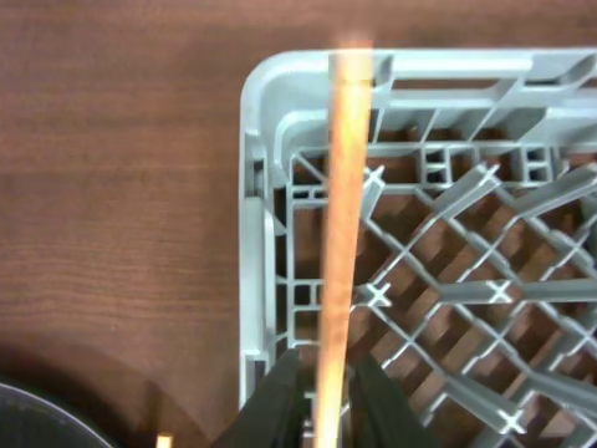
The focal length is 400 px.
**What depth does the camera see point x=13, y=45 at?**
approx. 12.7 in

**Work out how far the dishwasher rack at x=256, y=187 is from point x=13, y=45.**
approx. 10.6 in

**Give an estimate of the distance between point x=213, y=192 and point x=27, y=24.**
approx. 8.1 in

